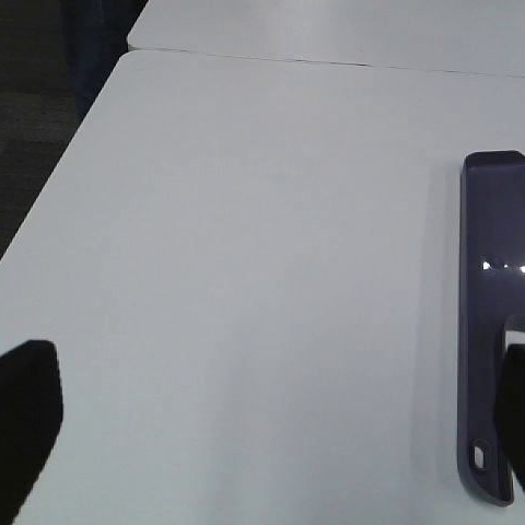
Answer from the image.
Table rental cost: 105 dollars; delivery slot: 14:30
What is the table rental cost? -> 105 dollars
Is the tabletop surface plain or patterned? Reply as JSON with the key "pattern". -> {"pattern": "plain"}
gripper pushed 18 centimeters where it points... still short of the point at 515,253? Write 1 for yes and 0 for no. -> 1
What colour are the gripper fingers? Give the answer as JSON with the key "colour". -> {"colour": "black"}
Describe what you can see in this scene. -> A mostly empty white tabletop fills the view, with another white surface behind it and a dark floor at the left. A glossy, dark purplish object with a raised rim and a small hole near its lower end lies at the right, partly cut off by the edge of the photo. Black gripper fingers show at the lower left and lower right.
